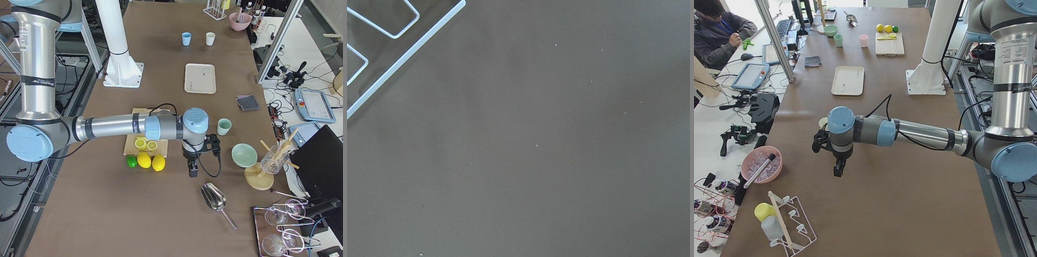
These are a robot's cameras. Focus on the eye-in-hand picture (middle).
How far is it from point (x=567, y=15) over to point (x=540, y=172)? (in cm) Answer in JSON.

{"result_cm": 20.7}

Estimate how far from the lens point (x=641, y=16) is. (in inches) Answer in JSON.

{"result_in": 15.5}

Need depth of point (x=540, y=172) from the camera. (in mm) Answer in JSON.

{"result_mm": 384}

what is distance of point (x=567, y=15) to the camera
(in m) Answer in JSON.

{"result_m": 0.394}

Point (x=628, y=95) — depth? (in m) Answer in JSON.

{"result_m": 0.388}

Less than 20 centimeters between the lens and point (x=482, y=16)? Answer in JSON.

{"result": false}

